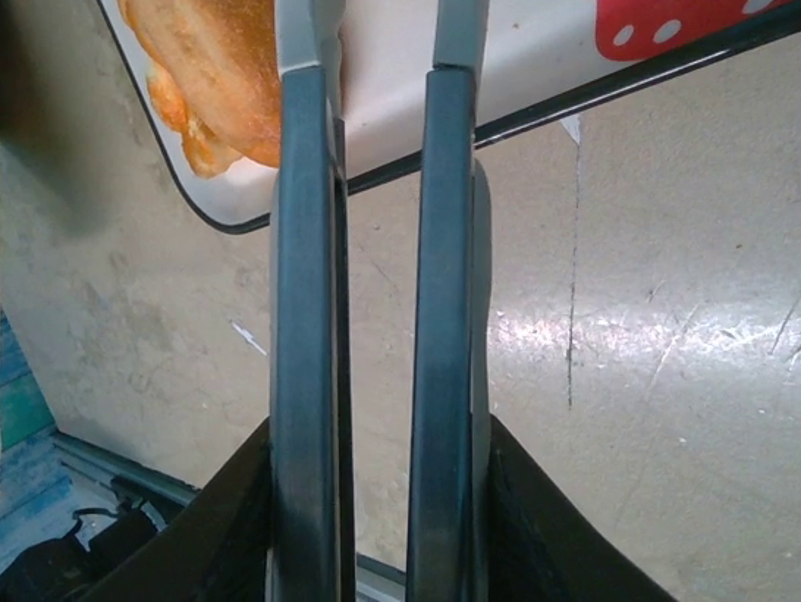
Query: Which horizontal direction does the strawberry-print tray at (x=549, y=30) take toward the loaf at (x=203, y=15) in this image, right or left?
Result: Left.
Query: Should the gripper move down or up in the image if it needs to close in on the loaf at (x=203, y=15)?
Result: Up.
